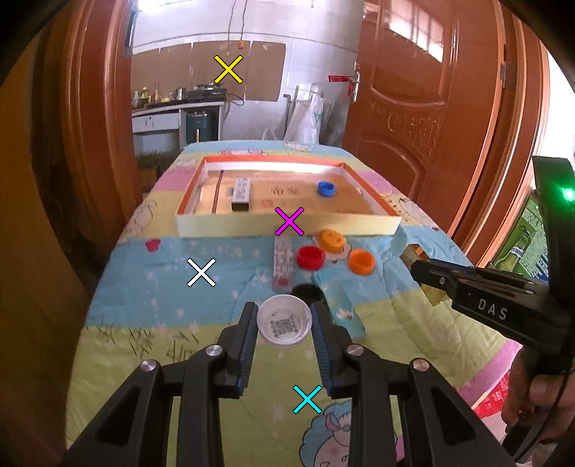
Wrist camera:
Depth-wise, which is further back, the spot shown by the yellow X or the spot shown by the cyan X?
spot shown by the yellow X
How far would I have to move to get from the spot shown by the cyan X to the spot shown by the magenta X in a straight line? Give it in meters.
0.188
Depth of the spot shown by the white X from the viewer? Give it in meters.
0.208
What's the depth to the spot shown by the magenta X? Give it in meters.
0.256
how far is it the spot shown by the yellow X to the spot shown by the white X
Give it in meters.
2.196
